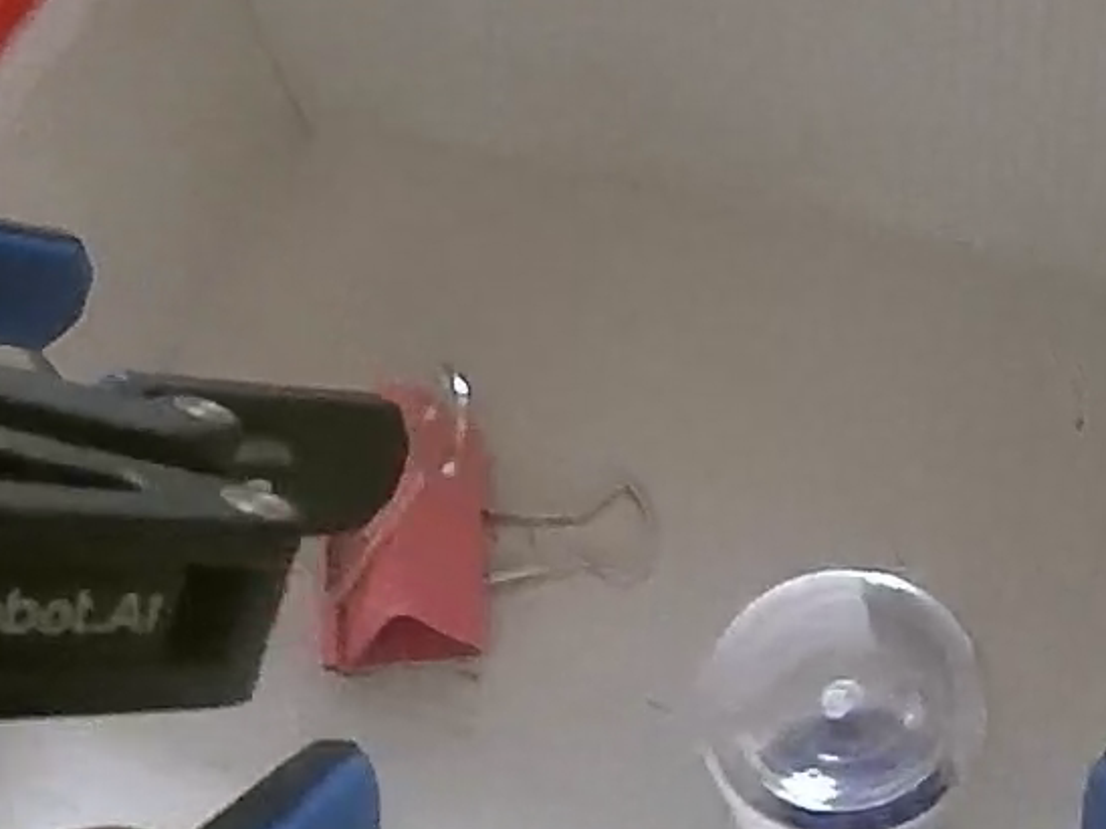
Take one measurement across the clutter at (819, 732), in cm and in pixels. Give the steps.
Real span ~ 3.9 cm
Edges: (694, 702), (967, 768)
Span in the image = sqrt((967 - 694)**2 + (768 - 702)**2) = 281 px
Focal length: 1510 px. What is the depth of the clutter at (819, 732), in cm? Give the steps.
Depth = focal length * real span / span in the image = 1510 * 3.9 / 281 = 21.0 cm
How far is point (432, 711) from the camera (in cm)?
28.5
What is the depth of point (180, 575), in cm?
12.3
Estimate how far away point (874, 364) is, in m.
0.312
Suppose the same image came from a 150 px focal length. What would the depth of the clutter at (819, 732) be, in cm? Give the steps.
Depth = focal length * real span / span in the image = 150 * 3.9 / 281 = 2.1 cm
